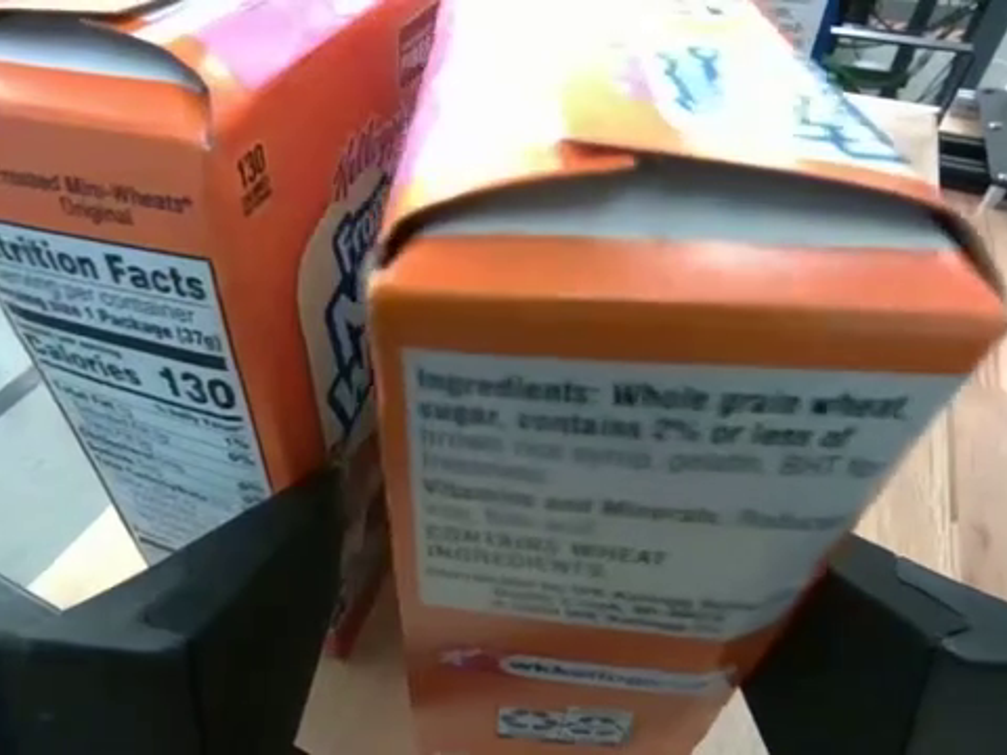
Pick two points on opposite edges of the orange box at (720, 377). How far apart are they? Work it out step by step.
Real size ≈ 3.8 cm
Opposite edges: (378, 377), (963, 377)
Apparent size = 963 - 378 = 585 px
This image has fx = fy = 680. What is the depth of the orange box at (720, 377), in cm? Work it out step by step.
Distance from the camera = focal length · real size / apparent size = 680 · 3.8 / 585 = 4.4 cm
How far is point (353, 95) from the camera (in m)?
0.082
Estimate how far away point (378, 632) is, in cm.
14.4
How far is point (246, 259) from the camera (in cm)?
7.1
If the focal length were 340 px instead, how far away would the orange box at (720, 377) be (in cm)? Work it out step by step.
Distance from the camera = focal length · real size / apparent size = 340 · 3.8 / 585 = 2.2 cm
